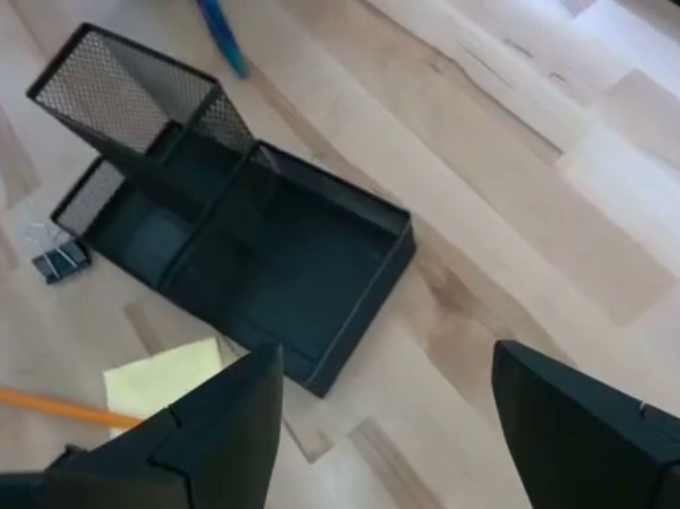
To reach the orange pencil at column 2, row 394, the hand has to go left.
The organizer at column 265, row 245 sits thirty-three centimetres from the camera.
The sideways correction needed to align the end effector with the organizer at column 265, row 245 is six centimetres left.
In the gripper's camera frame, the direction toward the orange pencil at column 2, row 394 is down.
